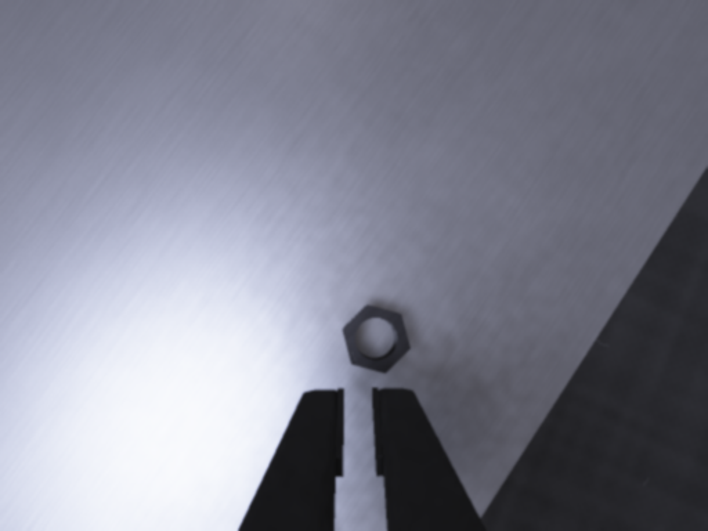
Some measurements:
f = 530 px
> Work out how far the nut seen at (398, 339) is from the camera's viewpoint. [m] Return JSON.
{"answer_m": 0.137}
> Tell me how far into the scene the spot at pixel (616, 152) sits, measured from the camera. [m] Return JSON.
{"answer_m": 0.152}
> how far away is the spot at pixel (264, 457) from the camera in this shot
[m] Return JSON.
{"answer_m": 0.142}
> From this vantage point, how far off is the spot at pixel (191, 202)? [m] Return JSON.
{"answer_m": 0.147}
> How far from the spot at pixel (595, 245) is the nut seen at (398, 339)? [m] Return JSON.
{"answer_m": 0.063}
